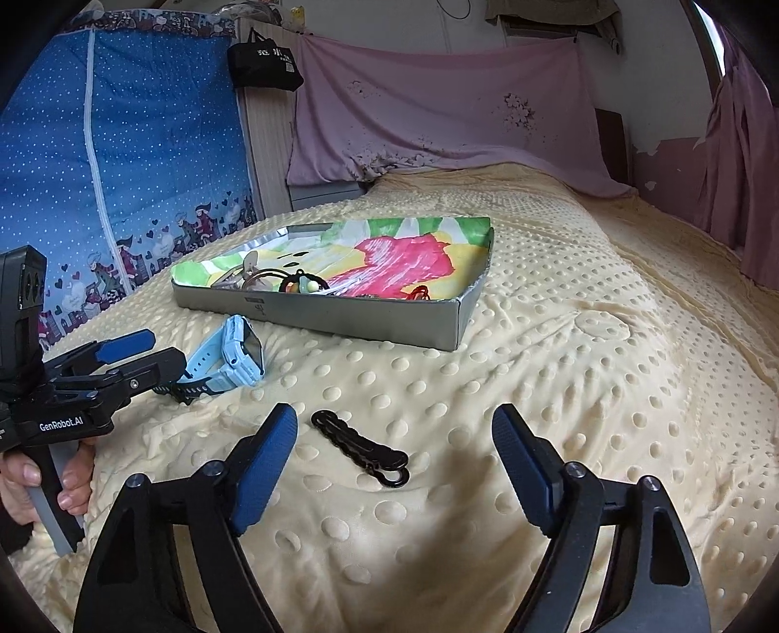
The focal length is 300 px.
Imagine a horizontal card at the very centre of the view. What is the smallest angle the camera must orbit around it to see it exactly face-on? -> 61 degrees.
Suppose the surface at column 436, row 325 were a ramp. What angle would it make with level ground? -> 90 degrees.
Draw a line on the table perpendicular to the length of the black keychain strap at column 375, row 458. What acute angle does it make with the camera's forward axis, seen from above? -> 38 degrees.
